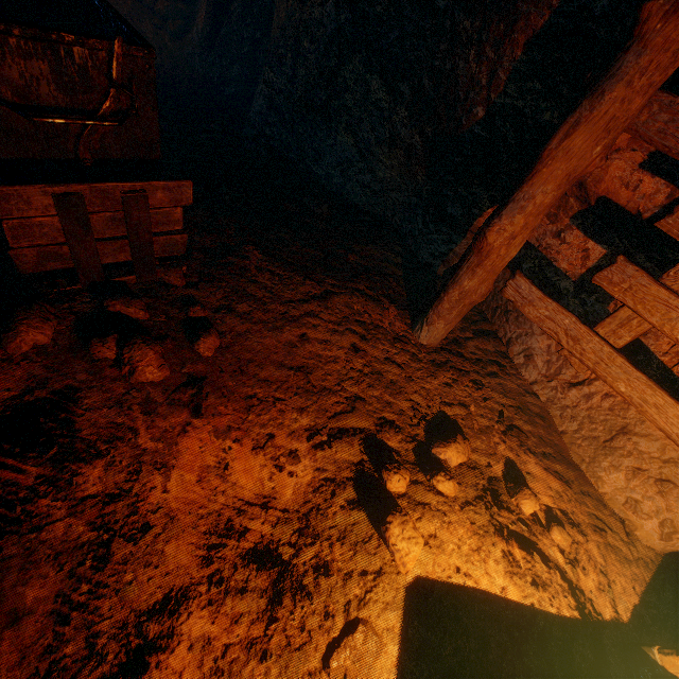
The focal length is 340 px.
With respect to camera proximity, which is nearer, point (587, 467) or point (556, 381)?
point (587, 467)

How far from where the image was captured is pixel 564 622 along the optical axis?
6.95ft

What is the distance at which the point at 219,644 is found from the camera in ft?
5.42

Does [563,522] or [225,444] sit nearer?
[225,444]

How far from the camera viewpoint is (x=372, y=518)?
220 centimetres

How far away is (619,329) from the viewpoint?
258 centimetres

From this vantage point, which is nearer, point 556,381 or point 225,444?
point 225,444

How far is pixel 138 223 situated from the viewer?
2.45 meters

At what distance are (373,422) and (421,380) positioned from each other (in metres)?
0.76

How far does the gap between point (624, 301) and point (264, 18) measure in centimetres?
545

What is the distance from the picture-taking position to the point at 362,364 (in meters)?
3.19

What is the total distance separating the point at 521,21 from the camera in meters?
2.60

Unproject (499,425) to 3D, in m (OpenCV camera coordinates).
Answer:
(1.50, 0.81, 3.20)

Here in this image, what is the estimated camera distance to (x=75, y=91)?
6.65 ft

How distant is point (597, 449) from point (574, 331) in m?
1.17

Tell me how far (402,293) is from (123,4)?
585 centimetres

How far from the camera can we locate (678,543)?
2656 mm

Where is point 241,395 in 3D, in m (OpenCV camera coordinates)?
(-0.74, 0.42, 2.57)

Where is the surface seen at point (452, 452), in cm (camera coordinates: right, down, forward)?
(89, 89, 269)

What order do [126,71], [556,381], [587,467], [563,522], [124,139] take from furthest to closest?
[556,381] → [587,467] → [563,522] → [124,139] → [126,71]

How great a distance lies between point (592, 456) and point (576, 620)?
141cm

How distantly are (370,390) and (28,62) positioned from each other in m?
3.01

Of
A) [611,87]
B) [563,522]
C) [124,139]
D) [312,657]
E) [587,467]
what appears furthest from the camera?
[587,467]
